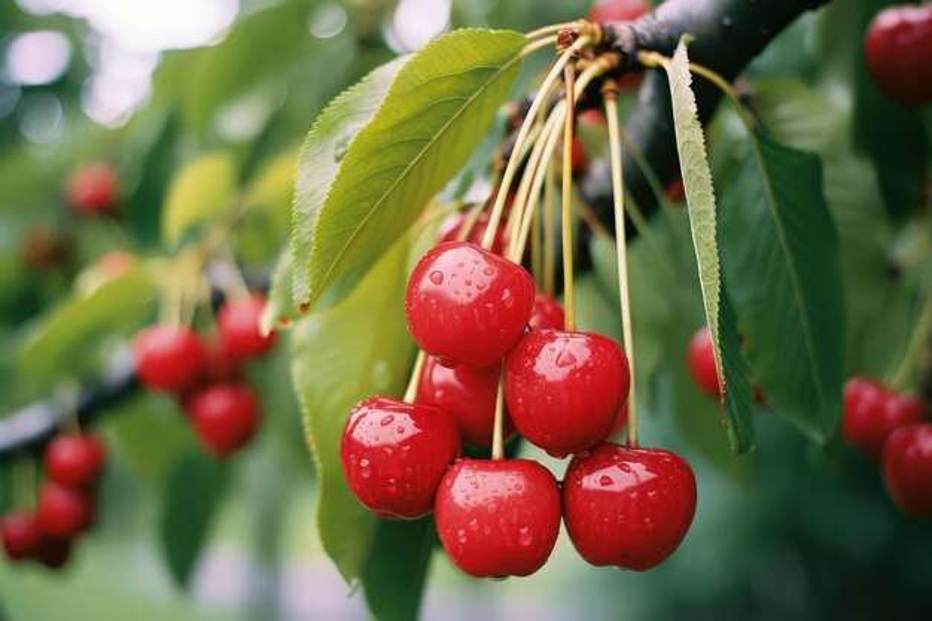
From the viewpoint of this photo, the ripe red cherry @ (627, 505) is 0.23 metres away.
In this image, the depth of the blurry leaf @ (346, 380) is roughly 0.29 metres.
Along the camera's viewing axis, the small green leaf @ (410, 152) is 0.25 metres out.
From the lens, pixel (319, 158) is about 0.26 metres away.
